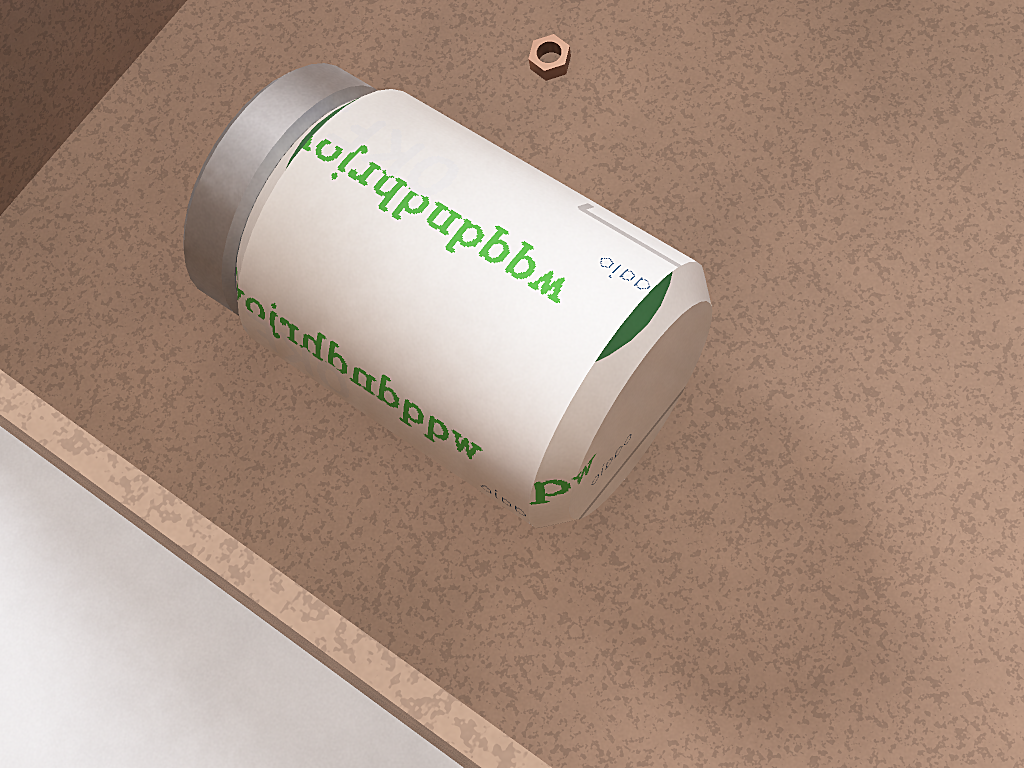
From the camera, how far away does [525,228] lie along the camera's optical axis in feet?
0.983

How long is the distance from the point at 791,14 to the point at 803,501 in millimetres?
130

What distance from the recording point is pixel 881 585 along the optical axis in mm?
330

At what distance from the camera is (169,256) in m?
0.380

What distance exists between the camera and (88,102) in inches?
15.56

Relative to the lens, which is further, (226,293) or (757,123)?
(757,123)

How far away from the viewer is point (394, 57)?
0.393 m

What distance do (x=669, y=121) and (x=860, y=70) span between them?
50 millimetres

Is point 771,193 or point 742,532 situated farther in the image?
point 771,193

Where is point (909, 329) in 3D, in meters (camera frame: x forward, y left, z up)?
(0.351, -0.093, 0.013)

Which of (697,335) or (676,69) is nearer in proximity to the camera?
(697,335)

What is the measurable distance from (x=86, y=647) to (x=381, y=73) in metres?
0.163

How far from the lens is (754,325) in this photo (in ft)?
1.166

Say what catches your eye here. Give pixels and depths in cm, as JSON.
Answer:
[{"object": "nut", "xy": [549, 47], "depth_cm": 38.6}]

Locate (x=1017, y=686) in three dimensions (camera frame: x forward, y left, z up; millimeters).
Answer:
(320, -108, -65)

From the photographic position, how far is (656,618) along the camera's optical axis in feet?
1.094

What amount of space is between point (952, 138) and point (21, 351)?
237 mm

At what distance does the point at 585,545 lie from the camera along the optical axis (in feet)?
1.119
